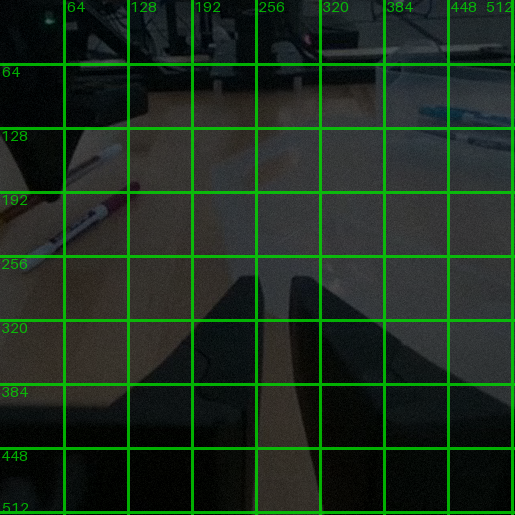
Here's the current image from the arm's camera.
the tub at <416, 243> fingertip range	30.0 centimetres
